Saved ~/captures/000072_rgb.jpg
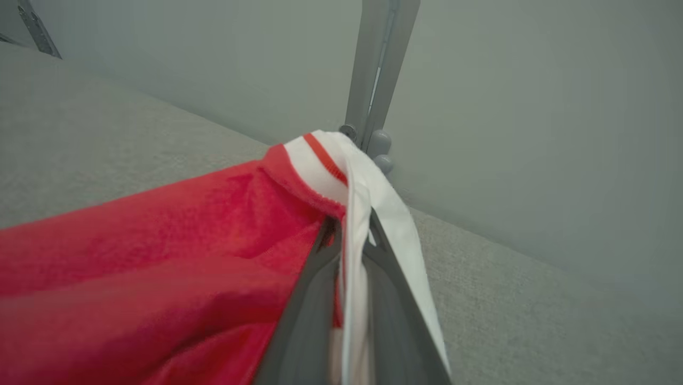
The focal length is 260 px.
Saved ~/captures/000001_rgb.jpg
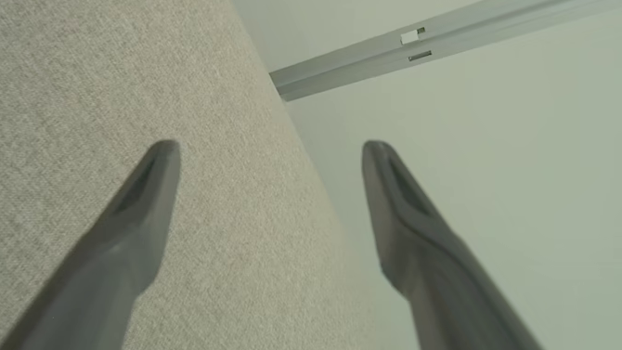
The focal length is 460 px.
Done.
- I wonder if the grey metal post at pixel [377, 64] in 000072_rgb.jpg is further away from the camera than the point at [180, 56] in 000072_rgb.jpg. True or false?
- false
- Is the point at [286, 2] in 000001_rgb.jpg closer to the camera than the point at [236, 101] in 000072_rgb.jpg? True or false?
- false
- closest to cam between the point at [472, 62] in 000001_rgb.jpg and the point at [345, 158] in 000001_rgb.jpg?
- the point at [472, 62] in 000001_rgb.jpg
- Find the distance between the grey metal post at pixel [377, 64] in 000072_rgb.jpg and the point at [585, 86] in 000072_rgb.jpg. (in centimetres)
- 25.6 centimetres
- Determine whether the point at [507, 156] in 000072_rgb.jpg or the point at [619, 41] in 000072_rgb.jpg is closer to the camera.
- the point at [619, 41] in 000072_rgb.jpg
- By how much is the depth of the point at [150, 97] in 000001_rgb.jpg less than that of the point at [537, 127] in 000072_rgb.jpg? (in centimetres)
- 11.0 centimetres
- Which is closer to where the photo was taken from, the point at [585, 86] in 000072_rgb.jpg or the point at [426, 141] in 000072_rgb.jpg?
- the point at [585, 86] in 000072_rgb.jpg
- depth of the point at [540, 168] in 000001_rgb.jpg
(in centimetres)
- 78.3 centimetres
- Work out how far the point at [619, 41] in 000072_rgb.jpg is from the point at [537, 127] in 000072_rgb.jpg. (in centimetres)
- 11.6 centimetres
